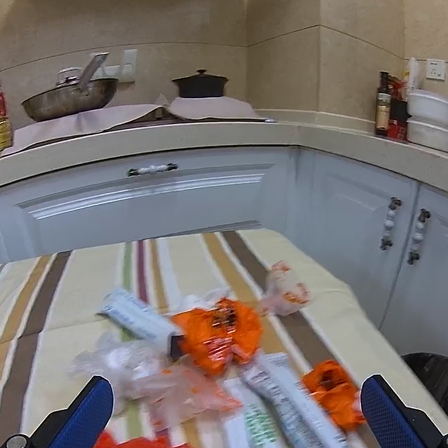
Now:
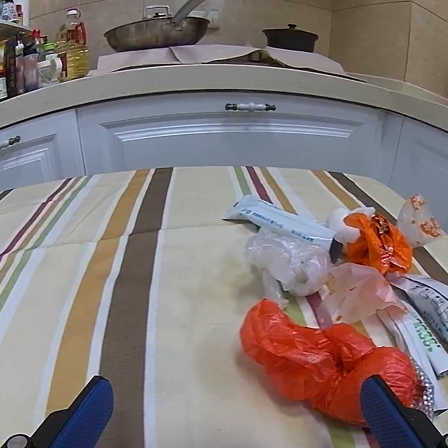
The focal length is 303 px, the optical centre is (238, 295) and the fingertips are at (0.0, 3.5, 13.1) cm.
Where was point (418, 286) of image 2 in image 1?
[261, 373]
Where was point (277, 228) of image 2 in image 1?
[128, 325]
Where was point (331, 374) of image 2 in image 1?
out of view
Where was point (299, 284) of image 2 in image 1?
[127, 391]
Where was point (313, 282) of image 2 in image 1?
[138, 389]
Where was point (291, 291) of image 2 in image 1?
[123, 396]
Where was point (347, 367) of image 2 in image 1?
out of view
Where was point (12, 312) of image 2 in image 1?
out of view
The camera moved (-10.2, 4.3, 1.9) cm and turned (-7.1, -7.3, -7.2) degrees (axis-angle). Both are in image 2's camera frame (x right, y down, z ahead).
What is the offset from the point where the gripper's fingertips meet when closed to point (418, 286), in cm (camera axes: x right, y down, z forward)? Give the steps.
Match in image 1: (261, 373)
Lens distortion: too large to triangulate
Depth by eye ≈ 21.1 cm
Right of the camera ≈ 14.4 cm
Down from the camera ≈ -0.7 cm
From the fingertips = (right, down, depth) − fingertips = (14.4, -0.7, 21.1) − (0.0, 3.5, 13.1) = (14.4, -4.2, 8.0) cm
Between the fingers? no
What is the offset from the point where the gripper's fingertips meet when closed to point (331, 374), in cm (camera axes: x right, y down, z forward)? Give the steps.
Match in image 1: out of view, so can't triangulate
Depth by eye ≈ 13.6 cm
Right of the camera ≈ 4.4 cm
Down from the camera ≈ 3.8 cm
From the fingertips = (right, down, depth) − fingertips = (4.4, 3.8, 13.6) − (0.0, 3.5, 13.1) = (4.4, 0.3, 0.5) cm
Between the fingers? maybe
